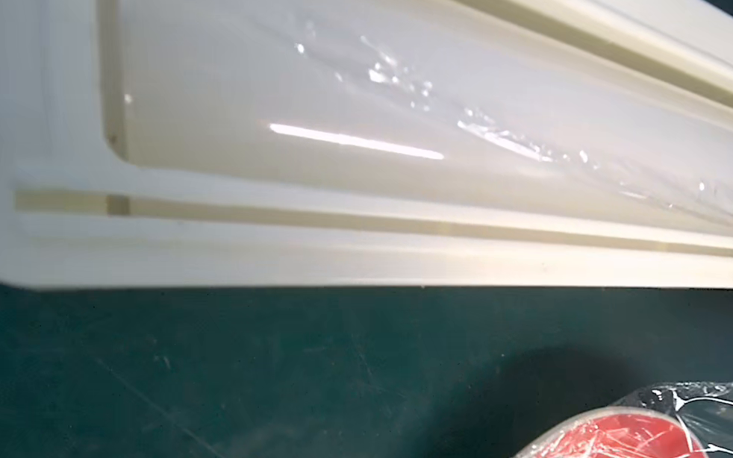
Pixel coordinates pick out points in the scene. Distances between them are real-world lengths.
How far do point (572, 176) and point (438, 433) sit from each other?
108mm

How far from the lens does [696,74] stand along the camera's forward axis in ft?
0.541

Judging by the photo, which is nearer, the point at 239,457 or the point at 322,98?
the point at 322,98

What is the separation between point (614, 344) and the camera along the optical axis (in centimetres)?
22.9

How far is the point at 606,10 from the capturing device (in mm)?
142

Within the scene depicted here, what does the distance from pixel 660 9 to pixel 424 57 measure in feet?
0.259

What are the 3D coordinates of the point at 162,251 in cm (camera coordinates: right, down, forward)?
(-3.4, 0.5, 9.9)

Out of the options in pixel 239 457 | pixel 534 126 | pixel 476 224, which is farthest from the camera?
pixel 239 457

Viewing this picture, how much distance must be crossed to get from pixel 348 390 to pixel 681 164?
0.476 feet

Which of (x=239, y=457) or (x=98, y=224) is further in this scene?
(x=239, y=457)

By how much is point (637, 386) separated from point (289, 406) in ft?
0.584

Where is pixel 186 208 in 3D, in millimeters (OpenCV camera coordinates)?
(-31, -3, 105)

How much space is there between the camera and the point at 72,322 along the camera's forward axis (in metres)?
0.159

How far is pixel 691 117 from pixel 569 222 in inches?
3.19

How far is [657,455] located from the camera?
0.205 metres

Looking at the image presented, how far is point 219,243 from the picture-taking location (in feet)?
0.336

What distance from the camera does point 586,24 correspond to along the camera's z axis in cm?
14.5

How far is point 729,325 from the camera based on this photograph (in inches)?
10.39

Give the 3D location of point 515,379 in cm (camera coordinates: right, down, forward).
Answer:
(6.5, 6.2, 20.7)

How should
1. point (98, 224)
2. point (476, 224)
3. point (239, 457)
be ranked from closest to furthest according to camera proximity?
point (98, 224), point (476, 224), point (239, 457)

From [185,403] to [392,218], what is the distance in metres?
0.092

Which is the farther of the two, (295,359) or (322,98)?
(295,359)

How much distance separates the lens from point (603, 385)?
224 mm
